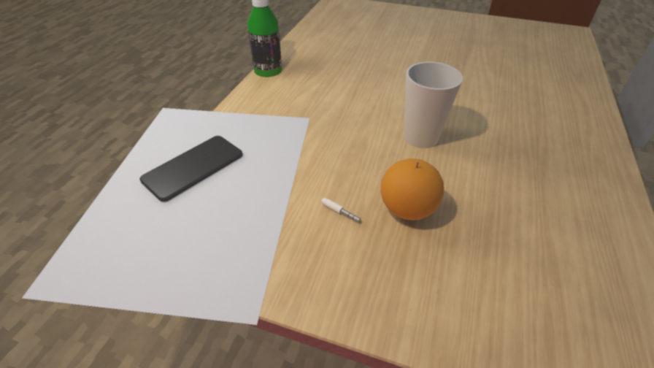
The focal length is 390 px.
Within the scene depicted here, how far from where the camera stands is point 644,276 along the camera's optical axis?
0.460m

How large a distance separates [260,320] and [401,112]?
1.450 feet

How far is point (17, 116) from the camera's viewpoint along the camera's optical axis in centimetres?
179.1

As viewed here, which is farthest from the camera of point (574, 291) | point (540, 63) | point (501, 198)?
point (540, 63)

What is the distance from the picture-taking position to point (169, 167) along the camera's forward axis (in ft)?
1.908

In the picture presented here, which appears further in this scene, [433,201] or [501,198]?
[501,198]

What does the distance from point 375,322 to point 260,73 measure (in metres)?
0.553

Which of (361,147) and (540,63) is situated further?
(540,63)

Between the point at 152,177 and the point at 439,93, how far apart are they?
16.71 inches

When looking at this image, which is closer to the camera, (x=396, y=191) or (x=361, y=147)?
(x=396, y=191)

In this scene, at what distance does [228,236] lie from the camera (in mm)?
500

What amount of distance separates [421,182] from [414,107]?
155 millimetres

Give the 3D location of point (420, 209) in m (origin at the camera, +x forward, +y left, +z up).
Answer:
(0.478, -0.114, -0.031)

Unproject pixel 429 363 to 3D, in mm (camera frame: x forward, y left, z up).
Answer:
(388, -102, -178)

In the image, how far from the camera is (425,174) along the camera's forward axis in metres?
0.478

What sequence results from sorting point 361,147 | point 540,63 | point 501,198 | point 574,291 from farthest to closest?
point 540,63 → point 361,147 → point 501,198 → point 574,291

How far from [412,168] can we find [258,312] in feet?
0.812

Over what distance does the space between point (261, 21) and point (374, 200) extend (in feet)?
1.335

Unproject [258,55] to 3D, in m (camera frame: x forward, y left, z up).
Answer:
(0.760, 0.134, 0.249)

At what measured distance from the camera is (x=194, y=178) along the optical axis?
0.565 meters

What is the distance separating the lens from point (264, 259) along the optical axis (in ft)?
1.558

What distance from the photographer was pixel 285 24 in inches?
99.77

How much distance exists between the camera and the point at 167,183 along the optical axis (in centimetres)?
55.7
